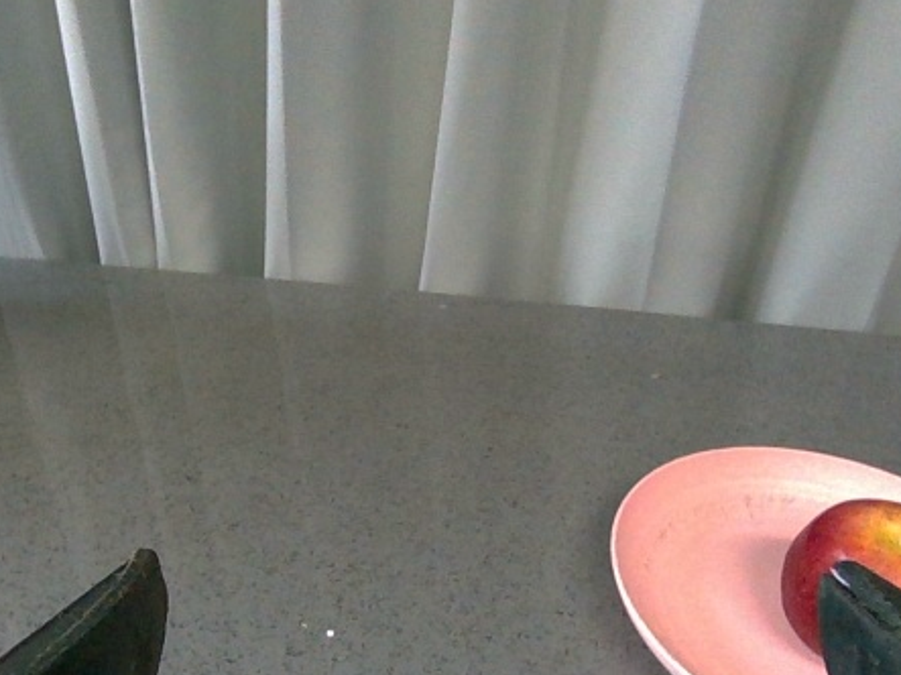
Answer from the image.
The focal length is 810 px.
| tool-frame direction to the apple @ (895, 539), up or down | down |
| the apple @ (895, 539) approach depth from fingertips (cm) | 21 |
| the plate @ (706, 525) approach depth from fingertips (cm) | 30 |
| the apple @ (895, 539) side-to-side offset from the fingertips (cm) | right by 21 |
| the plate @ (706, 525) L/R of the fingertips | right |
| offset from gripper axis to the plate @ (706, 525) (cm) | right by 17, down by 23 |
